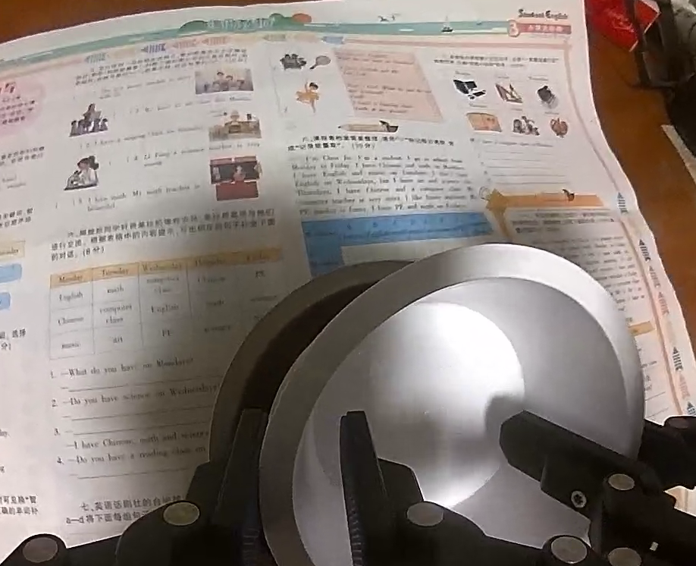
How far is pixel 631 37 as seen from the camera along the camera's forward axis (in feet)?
1.305

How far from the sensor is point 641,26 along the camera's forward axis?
336mm

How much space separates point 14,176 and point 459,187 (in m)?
0.257

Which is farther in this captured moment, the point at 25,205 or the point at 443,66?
the point at 443,66

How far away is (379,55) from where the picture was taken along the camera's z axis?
0.301 meters

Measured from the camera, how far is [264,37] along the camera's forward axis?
283 mm

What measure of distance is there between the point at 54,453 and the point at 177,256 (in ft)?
0.355

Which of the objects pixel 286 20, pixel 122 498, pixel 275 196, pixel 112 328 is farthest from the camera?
pixel 286 20

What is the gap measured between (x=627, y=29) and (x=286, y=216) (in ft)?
1.479

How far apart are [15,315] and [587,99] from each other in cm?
42.5

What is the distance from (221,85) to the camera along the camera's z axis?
25.8cm

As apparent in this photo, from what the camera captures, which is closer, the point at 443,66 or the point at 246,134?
the point at 246,134

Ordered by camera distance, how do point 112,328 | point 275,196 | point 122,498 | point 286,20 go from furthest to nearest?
point 286,20 > point 275,196 > point 112,328 > point 122,498

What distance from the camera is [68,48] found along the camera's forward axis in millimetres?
252

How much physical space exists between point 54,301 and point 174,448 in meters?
0.090

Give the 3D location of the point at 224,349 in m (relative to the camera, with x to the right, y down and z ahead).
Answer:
(-0.054, 0.029, 0.198)

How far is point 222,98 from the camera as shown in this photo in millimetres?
254

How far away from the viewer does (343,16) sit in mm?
308

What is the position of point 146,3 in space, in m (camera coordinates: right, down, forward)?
(-0.147, -0.214, 0.284)

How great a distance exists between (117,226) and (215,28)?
166mm

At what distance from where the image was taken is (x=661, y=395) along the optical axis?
0.819 ft

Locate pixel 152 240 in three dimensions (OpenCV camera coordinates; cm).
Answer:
(-9.3, -2.1, 21.0)
